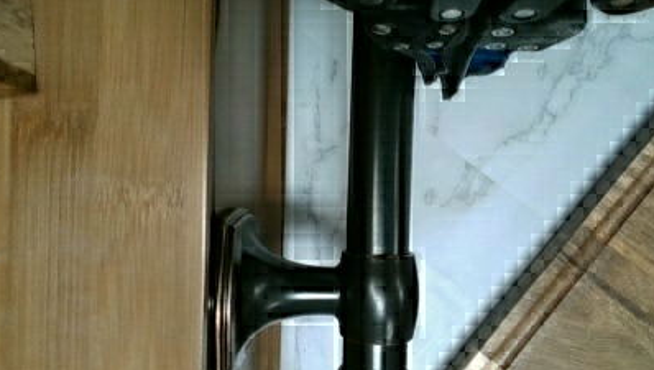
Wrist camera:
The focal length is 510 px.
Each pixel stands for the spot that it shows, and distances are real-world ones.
A straight line from point (651, 140) to point (452, 127) would be 8.8 cm long.
From the viewpoint of this photo, point (452, 127) is 24.0 cm away.
The distance between the lens and point (515, 351) is 22.9 cm.
In camera coordinates, point (63, 56) has a depth of 12.8 cm.
Point (506, 163) appears at a camera distance of 23.8 cm.
From point (515, 351) to point (529, 60) it is 13.5 cm.
The z-distance from the camera to point (623, 183) is 22.7 cm.
The distance from point (63, 56) to point (623, 183) is 22.5 cm.
